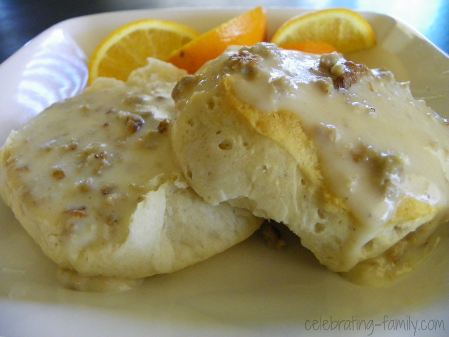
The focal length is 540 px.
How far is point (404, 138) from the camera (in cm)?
20.1
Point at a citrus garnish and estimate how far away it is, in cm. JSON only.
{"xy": [137, 47], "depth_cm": 30.4}
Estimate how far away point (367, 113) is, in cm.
20.1
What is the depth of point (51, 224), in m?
0.201
